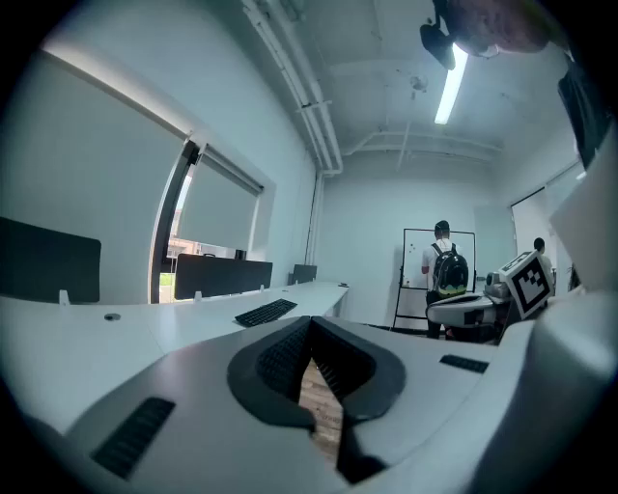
The keyboard seen at [266, 312] vs the surface at [324, 165]: is the first one farther from the camera?
(A) No (B) Yes
A
Is the distance from the camera to the surface at [242, 201] smaller than the distance from the camera to the surface at [409, 308]?
(A) Yes (B) No
A
Give me the range from the camera to the surface at [368, 232].
(A) 1.10 meters (B) 2.40 meters
B
Tell me which of the surface at [256, 212] and the surface at [422, 185] sits nearer to the lens.
(A) the surface at [422, 185] (B) the surface at [256, 212]
B
Check: the surface at [361, 130] nearer than 1 meter to camera?
(A) Yes (B) No
B
